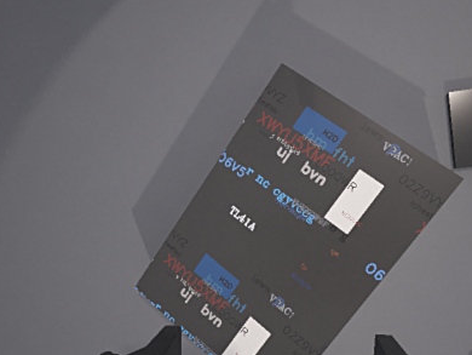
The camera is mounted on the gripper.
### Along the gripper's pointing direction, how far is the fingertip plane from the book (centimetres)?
7.8 cm

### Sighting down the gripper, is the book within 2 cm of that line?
No

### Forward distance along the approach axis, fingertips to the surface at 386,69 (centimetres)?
10.7 cm

